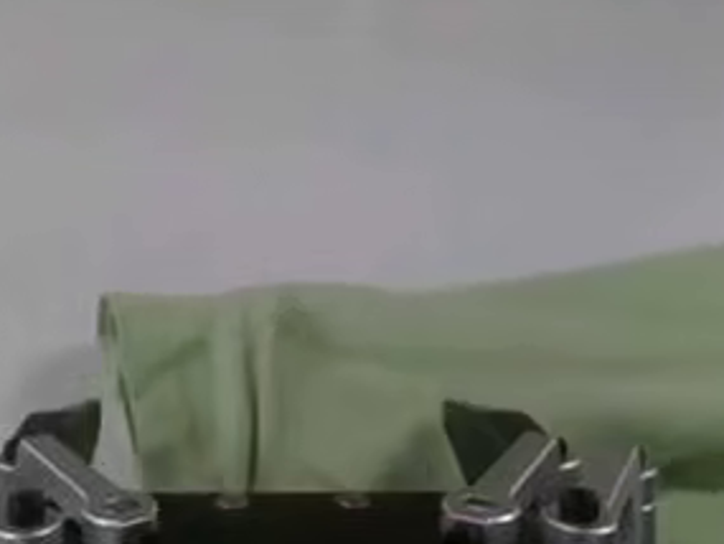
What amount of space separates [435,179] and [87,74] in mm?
203

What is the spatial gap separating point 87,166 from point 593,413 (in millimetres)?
242

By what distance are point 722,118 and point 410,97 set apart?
7.38 inches

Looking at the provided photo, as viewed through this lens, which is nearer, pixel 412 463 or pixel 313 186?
pixel 412 463

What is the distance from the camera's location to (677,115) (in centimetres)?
51.8

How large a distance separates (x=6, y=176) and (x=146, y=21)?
0.198m

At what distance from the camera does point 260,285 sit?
1.053 ft

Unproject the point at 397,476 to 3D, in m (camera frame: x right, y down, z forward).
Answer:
(0.010, 0.065, 0.279)

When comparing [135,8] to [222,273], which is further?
[135,8]

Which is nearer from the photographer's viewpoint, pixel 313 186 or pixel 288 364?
pixel 288 364

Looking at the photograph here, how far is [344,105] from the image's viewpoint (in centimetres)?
47.0

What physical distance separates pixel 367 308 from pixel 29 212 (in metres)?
0.152

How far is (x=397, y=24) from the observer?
57.6 cm

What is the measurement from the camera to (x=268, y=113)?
44.9 cm

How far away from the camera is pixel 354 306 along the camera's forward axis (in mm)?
321

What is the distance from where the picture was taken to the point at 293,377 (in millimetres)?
280

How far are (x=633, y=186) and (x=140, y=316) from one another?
10.62 inches

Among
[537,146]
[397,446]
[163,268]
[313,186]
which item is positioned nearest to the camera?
[397,446]

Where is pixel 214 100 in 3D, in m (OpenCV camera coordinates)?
(-0.082, -0.094, 0.450)

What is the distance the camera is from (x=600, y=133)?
487 mm

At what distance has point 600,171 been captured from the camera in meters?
0.452

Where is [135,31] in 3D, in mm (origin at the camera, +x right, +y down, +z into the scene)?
(-143, -152, 507)

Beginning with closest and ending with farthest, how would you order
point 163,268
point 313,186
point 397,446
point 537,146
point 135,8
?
point 397,446 → point 163,268 → point 313,186 → point 537,146 → point 135,8
